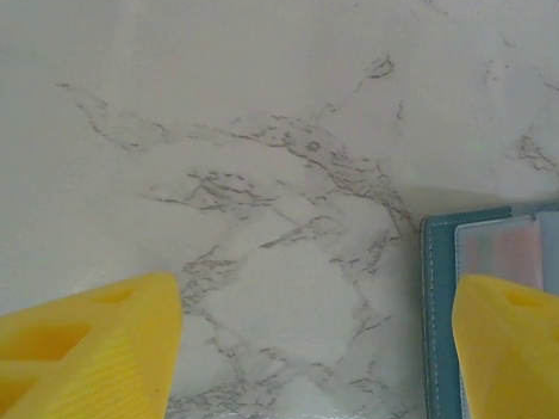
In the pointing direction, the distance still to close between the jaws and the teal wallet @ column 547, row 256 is 9.1 cm.
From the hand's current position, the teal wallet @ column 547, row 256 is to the right.
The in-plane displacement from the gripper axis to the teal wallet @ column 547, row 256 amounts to 10.2 cm right and 6.9 cm down.
